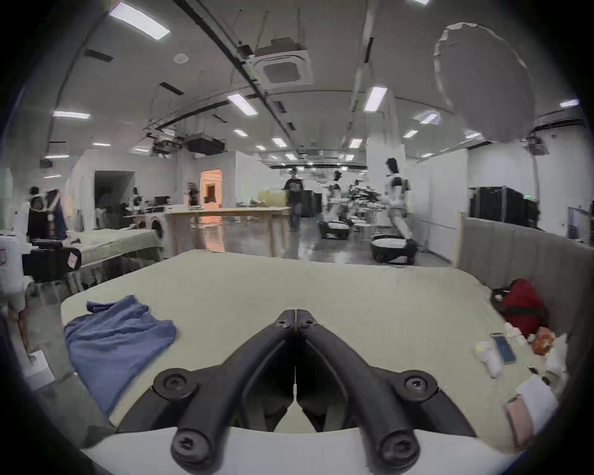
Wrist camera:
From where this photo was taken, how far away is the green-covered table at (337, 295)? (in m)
0.67
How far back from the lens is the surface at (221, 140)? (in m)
6.78
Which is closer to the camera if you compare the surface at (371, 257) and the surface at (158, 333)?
surface at (158, 333)
